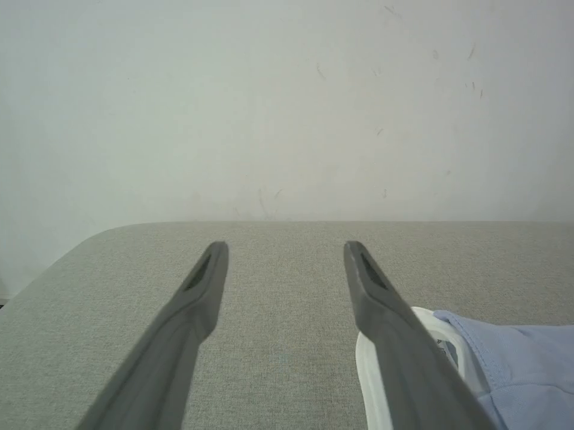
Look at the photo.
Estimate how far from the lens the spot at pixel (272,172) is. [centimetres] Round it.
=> Around 62 centimetres.
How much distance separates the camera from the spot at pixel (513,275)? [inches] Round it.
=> Around 12 inches.
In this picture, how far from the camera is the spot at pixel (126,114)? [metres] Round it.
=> Around 0.56 metres.
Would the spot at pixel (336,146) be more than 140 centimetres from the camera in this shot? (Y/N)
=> N.
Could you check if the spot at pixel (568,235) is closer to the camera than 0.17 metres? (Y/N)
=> N.
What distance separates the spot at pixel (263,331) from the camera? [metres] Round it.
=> Around 0.27 metres.
